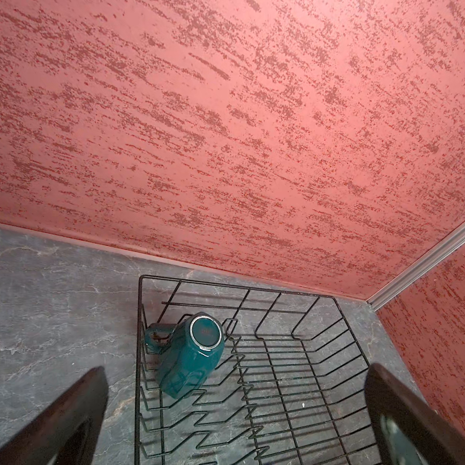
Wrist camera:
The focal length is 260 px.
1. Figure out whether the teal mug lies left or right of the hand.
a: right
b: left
b: left
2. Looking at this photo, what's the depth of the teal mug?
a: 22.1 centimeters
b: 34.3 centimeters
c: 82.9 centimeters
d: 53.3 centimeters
b: 34.3 centimeters
